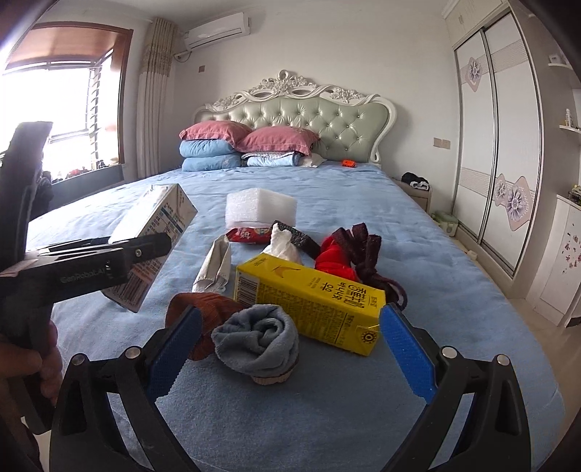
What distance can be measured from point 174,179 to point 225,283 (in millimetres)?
1401

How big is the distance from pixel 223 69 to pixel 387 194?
2.374 meters

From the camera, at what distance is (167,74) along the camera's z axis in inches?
69.45

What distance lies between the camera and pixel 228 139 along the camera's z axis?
162.5 cm

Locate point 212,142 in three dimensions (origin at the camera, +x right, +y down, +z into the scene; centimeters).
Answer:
(-64.9, -86.0, 166.5)

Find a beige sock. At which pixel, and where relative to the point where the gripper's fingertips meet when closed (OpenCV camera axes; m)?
[216, 265], offset (-0.082, -0.013, 0.110)

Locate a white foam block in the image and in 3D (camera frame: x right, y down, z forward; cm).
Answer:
(260, 209), at (-4.0, -4.7, 29.7)

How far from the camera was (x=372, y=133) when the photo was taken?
5.731 ft

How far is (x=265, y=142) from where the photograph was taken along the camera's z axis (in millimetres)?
1622

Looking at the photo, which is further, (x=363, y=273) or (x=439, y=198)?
(x=439, y=198)

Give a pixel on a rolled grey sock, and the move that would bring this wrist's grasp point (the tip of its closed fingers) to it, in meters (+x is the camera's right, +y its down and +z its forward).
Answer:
[258, 341], offset (-0.019, 0.019, -0.012)

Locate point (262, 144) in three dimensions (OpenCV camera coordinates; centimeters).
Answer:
(-21.5, -78.6, 163.5)

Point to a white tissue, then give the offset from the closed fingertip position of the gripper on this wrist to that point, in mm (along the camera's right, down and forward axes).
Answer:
(281, 243), offset (-9, -37, 99)

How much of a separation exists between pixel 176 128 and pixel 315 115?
67.82 inches

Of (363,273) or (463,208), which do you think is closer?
(363,273)

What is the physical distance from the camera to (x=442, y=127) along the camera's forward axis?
5.244 feet

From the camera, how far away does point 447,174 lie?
1769 mm

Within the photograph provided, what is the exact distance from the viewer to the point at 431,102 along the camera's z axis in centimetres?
152.4

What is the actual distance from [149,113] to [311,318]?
8.533 feet

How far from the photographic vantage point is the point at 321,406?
11.4 centimetres

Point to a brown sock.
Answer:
(214, 312)

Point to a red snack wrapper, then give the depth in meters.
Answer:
[249,234], 0.338 meters

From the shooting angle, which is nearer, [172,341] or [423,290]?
[172,341]
